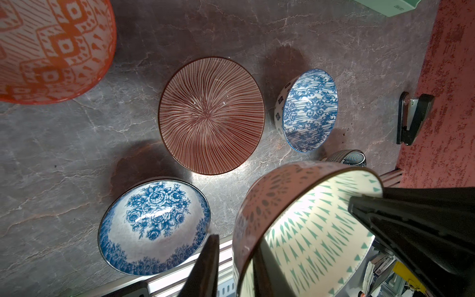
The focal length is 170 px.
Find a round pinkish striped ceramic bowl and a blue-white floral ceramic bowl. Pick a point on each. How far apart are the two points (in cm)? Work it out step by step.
Round pinkish striped ceramic bowl: pixel (211, 111), depth ≈ 21.4 cm
Blue-white floral ceramic bowl: pixel (155, 223), depth ≈ 23.5 cm
Gap across the image ≈ 16.4 cm
Depth gap = 23.5 - 21.4 = 2.1 cm
Total distance = √(gap across the image² + depth gap²) = √(16.4² + 2.1²) = 16.5 cm
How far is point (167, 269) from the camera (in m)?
0.209
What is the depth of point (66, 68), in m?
0.159
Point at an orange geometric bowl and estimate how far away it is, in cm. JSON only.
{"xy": [58, 36], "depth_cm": 15.5}
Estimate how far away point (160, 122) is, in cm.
15.2
